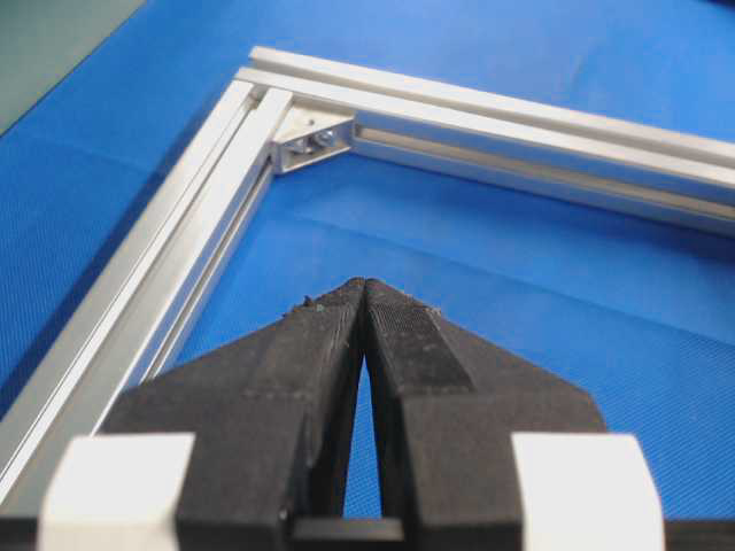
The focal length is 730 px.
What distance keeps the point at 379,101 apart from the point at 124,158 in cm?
12.5

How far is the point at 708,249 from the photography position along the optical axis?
1.068 ft

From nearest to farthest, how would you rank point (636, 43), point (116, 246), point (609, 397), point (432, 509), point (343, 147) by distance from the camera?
point (432, 509)
point (609, 397)
point (116, 246)
point (343, 147)
point (636, 43)

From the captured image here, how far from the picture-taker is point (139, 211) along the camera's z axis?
325mm

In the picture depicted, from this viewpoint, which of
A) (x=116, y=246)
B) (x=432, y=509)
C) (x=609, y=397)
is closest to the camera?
(x=432, y=509)

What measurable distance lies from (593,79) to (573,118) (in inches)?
3.63

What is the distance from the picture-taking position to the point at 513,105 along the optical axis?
1.131 feet

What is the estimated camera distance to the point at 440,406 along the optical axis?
7.5 centimetres

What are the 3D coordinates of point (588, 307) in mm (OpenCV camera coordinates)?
(96, 15, 300)

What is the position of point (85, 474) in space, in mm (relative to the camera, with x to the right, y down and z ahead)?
(-24, 18, 66)

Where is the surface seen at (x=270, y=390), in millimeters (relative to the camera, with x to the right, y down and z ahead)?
(-9, 13, 80)

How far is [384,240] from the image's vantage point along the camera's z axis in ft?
1.052

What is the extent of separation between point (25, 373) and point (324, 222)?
136 millimetres

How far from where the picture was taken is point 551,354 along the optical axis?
0.930 ft

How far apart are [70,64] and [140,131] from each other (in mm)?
75

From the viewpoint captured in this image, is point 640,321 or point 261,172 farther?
point 261,172

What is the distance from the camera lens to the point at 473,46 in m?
0.431

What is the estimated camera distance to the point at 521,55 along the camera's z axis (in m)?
0.428

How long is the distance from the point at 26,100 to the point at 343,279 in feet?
0.664

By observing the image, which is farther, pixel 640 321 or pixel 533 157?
pixel 533 157

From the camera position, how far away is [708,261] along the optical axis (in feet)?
1.053

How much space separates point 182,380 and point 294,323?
0.031m

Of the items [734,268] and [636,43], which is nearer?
[734,268]
